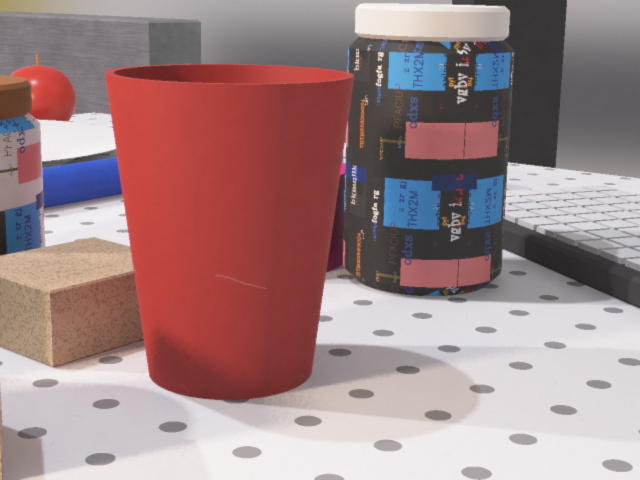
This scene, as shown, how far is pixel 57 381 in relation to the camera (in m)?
0.387

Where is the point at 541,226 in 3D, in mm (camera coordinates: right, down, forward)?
(119, -7, 576)

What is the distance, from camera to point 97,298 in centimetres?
41.1

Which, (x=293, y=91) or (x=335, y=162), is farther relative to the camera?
(x=335, y=162)

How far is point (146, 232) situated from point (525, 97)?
159.0cm

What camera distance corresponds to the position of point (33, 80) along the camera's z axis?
984mm

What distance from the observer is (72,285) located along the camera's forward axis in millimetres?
401

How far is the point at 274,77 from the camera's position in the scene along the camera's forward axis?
41.4 centimetres

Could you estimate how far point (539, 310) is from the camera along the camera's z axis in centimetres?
48.4

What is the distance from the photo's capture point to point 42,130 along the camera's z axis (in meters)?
0.942

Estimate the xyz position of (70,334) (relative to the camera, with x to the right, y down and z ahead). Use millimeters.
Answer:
(-94, 35, 404)

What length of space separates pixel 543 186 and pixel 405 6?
0.345 m

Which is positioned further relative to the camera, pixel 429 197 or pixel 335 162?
pixel 429 197

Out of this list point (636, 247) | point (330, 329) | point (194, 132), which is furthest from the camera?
point (636, 247)

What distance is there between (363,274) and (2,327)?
0.561 feet

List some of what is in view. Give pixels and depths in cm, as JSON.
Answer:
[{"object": "jar", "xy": [427, 147], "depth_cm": 48.1}]

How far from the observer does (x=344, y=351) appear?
42.5 cm

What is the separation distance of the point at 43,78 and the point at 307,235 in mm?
685
